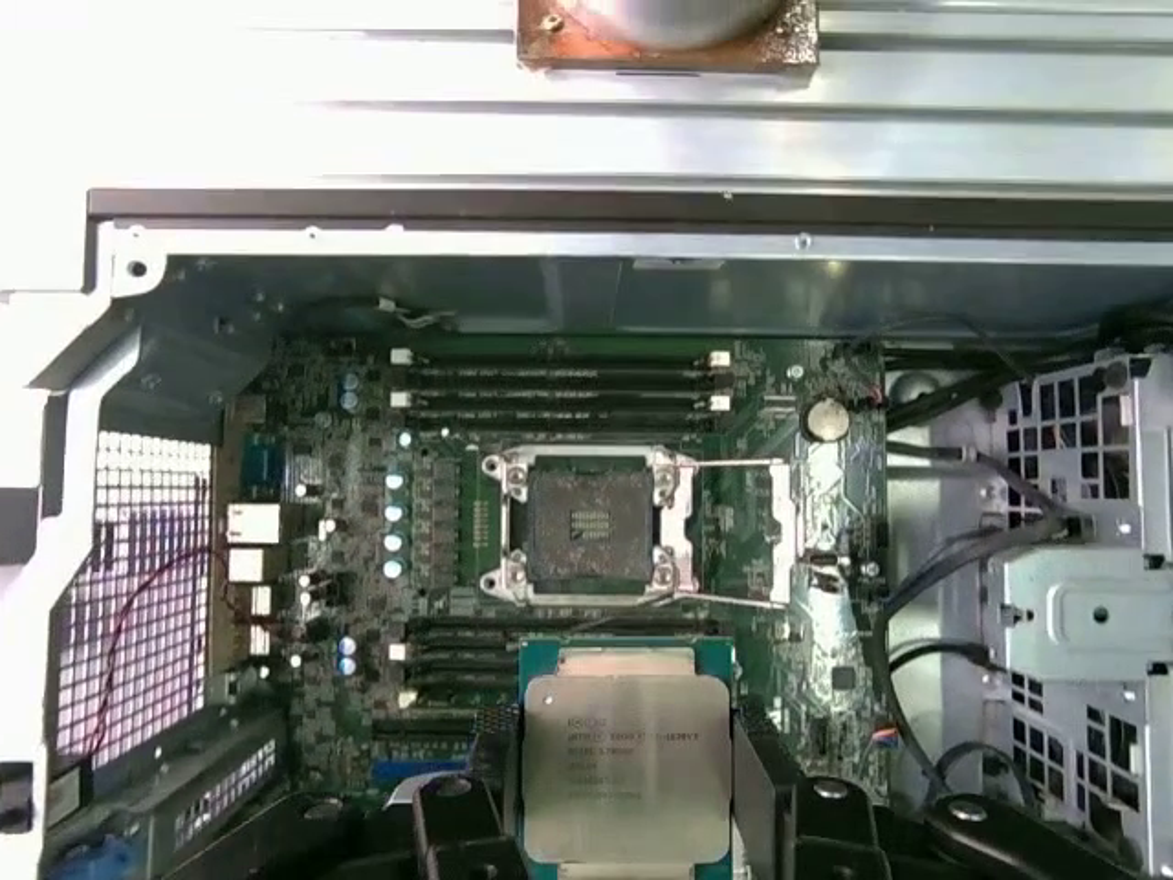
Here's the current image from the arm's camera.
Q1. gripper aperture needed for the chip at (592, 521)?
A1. About 0.059m.

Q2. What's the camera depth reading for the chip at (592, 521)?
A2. About 0.346m.

